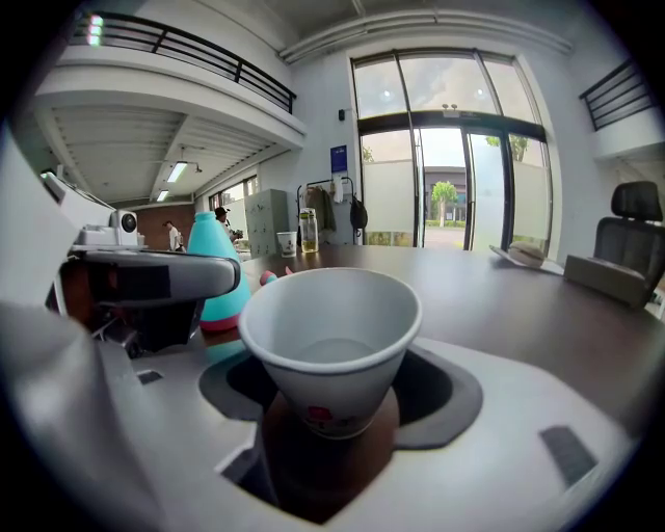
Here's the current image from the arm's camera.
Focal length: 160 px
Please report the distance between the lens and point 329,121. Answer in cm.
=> 227.9 cm
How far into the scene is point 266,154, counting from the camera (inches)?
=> 116.0 in
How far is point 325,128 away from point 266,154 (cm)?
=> 149.2 cm
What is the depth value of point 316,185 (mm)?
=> 2561 mm
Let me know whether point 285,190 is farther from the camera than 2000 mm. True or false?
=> true
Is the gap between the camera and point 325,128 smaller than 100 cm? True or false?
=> false
